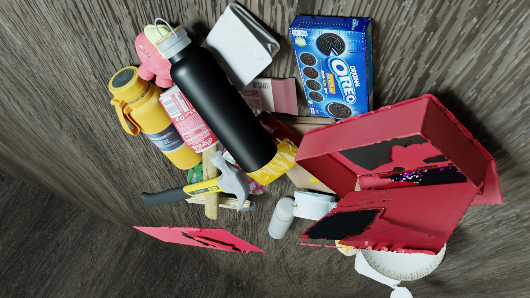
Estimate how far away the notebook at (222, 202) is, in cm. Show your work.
Edges: (187, 198), (252, 209)
True span across the view ≈ 16.6 cm
Span in the image = √((252 - 187)² + (209 - 198)²) = 66 px
Focal length ≈ 380 px
Distance from the camera = focal length × true span / span in the image = 380 × 16.6 / 66 = 95.6 cm
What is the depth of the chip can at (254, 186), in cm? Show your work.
Edges: (187, 173), (268, 186)
True span across the view ≈ 18.0 cm
Span in the image = √((268 - 187)² + (186 - 173)²) = 82 px
Distance from the camera = focal length × true span / span in the image = 380 × 18.0 / 82 = 83.4 cm
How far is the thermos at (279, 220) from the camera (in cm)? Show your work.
Edges: (290, 197), (274, 239)
True span across the view ≈ 11.3 cm
Span in the image = √((290 - 274)² + (239 - 197)²) = 45 px
Distance from the camera = focal length × true span / span in the image = 380 × 11.3 / 45 = 95.4 cm
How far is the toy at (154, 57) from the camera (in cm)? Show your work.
Edges: (158, 24), (161, 87)
True span across the view ≈ 9.3 cm
Span in the image = √((161 - 158)² + (87 - 24)²) = 63 px
Distance from the camera = focal length × true span / span in the image = 380 × 9.3 / 63 = 56.1 cm
